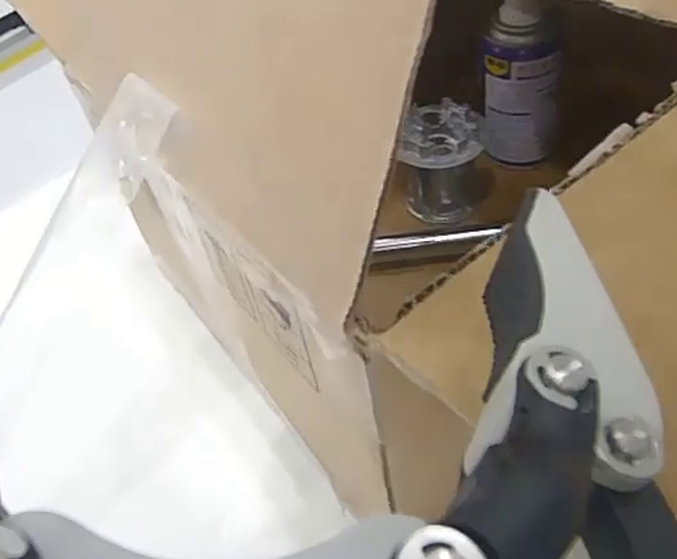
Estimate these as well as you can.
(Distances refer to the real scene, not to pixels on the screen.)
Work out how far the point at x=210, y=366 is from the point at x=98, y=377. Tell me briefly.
My estimate is 0.069 metres.
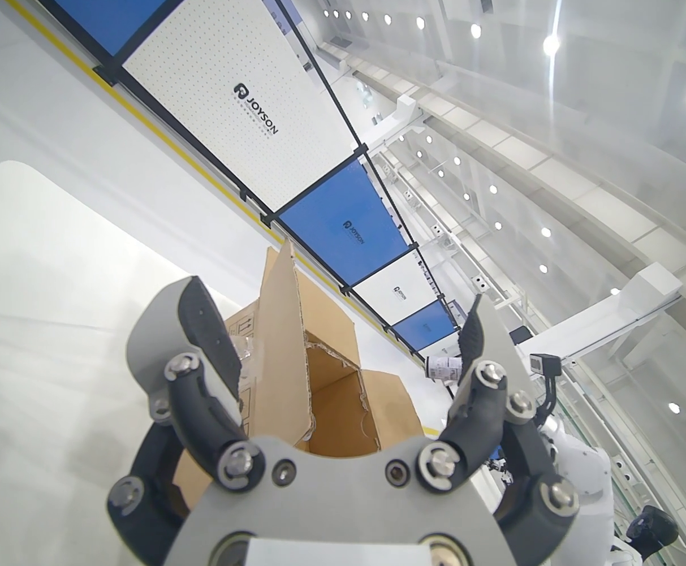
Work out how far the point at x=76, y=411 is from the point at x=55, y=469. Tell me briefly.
My estimate is 0.056 metres.
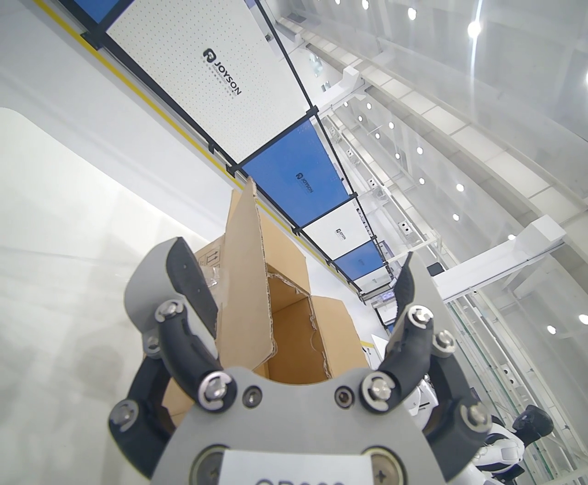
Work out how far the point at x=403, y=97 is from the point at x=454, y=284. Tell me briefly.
My estimate is 7.248 metres.
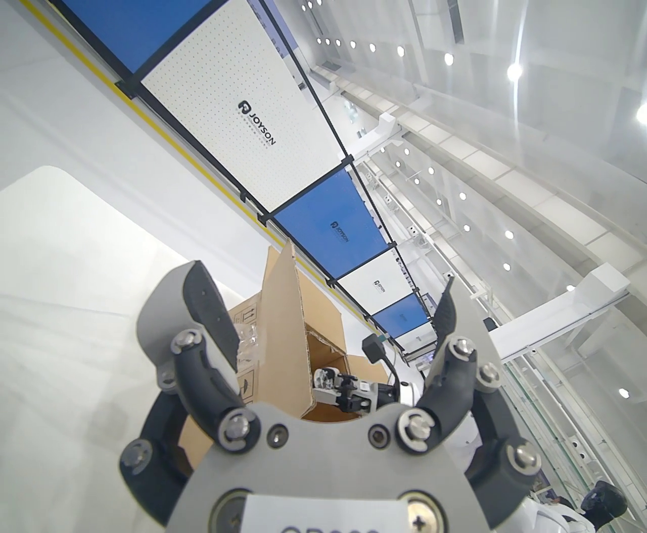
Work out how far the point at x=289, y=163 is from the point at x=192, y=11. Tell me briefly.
My estimate is 1.170 metres.
